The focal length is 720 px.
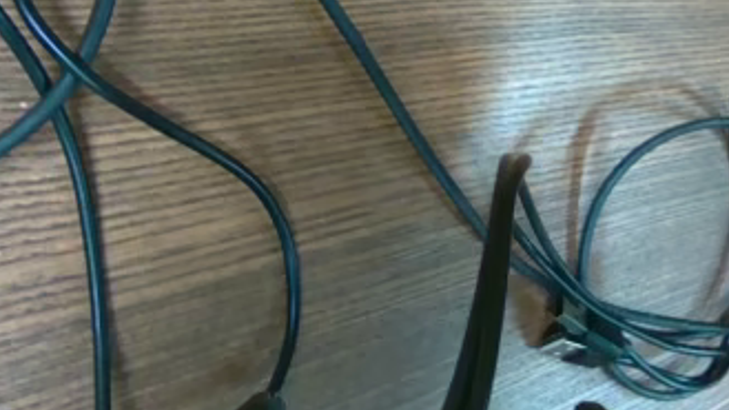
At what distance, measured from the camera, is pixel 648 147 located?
0.27 metres

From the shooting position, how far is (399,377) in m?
0.22

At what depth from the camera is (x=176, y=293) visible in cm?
18.6

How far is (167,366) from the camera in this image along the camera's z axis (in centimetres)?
18.6

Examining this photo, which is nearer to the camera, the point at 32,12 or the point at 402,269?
the point at 32,12

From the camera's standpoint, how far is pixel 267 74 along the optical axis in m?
0.19

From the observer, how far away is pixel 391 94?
0.21 meters

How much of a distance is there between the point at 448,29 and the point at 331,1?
0.04 metres

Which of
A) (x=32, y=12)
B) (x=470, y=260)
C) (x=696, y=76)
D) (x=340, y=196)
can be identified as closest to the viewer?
(x=32, y=12)

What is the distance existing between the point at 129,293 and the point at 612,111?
17.9 centimetres

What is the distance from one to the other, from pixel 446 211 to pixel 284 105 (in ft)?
0.21

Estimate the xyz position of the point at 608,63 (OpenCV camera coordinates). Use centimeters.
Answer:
(9.1, -5.3, 25.9)

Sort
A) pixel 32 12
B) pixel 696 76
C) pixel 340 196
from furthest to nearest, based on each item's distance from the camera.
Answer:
pixel 696 76, pixel 340 196, pixel 32 12

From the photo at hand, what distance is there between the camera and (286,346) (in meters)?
0.20

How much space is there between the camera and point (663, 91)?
0.906ft

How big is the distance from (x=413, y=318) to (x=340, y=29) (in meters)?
0.09

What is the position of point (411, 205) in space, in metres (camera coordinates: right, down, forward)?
(0.015, 0.000, 0.219)

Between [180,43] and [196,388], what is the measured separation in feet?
0.29

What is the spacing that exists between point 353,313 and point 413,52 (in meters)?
0.08

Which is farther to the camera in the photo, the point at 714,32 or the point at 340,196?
the point at 714,32

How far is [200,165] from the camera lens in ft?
0.61

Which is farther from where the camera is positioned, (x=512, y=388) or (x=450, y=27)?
(x=512, y=388)

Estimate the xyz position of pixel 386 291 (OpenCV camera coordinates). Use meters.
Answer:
(0.007, 0.026, 0.217)
